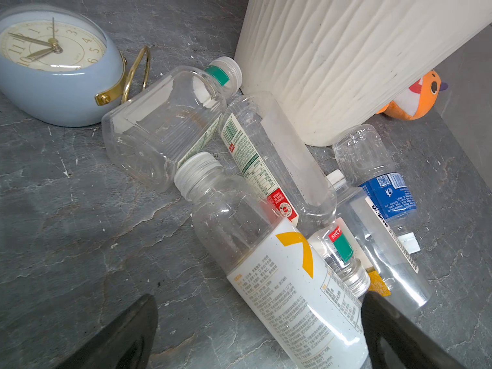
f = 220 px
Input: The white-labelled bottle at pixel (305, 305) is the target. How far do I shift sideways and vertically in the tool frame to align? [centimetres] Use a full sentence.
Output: Move the gripper 3.1 centimetres to the right and 4.5 centimetres down.
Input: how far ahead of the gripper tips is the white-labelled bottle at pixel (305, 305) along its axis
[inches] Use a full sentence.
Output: The remaining forward travel before the fingers are even with the white-labelled bottle at pixel (305, 305) is 1.3 inches.
